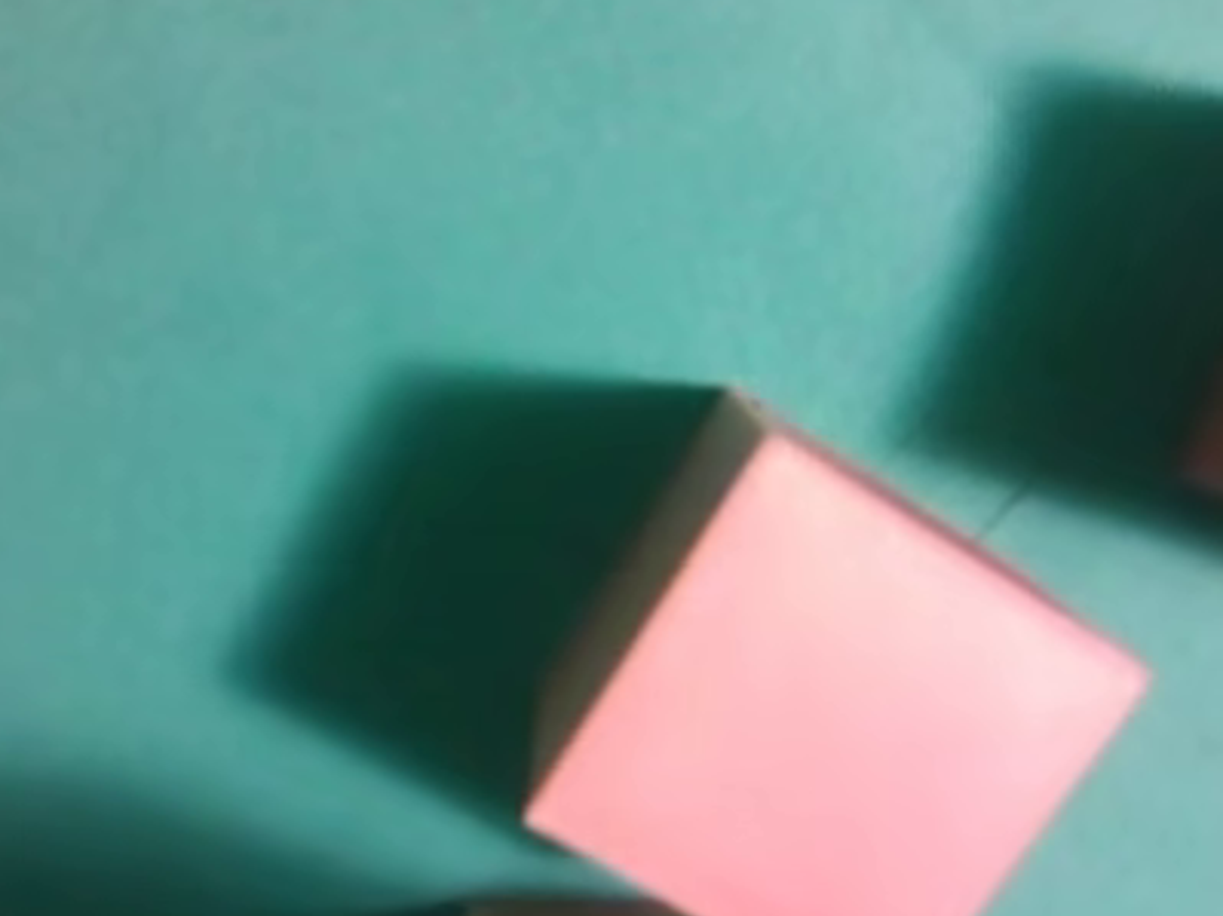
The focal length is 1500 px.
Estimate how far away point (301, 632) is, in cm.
12.5
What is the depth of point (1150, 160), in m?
0.118
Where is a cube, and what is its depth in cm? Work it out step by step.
Pixel: (816, 724)
Endpoints: (691, 915), (942, 526)
Apparent size = sqrt((942 - 691)**2 + (915 - 526)**2) = 463 px
Physical size ~ 3.0 cm
Depth = focal length * physical size / apparent size = 1500 * 3.0 / 463 = 9.7 cm
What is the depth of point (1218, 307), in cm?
12.0
